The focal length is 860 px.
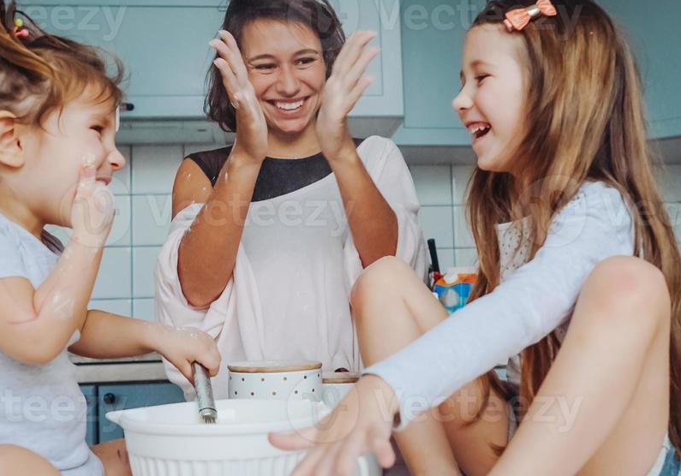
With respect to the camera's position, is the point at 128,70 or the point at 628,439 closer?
the point at 628,439

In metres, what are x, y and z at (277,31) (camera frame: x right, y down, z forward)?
(-0.10, -0.33, 1.39)

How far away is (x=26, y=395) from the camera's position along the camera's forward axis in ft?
2.47

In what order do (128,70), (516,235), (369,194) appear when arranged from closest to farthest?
(516,235)
(369,194)
(128,70)

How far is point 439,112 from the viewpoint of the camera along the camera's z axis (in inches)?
98.1

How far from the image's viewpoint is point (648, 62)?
249 cm

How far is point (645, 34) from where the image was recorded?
2.52 m

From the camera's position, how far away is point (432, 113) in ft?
8.16

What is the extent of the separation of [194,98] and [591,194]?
4.97 ft

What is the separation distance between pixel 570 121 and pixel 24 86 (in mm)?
560

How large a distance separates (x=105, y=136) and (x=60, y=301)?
0.78 feet

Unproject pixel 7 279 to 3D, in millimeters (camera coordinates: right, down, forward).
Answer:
(-272, 34, 705)

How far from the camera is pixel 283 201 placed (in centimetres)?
144

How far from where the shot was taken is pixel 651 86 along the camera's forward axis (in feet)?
8.18

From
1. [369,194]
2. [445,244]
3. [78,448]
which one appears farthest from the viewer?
[445,244]

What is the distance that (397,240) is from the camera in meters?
1.32

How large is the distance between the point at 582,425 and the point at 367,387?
6.2 inches

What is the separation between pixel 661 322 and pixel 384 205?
0.64 m

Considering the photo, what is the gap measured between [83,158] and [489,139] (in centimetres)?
45

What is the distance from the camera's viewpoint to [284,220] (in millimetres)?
1444

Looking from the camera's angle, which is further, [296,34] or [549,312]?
[296,34]

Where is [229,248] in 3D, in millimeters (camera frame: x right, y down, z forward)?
(-166, 16, 1290)

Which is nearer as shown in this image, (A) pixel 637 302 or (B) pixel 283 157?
(A) pixel 637 302
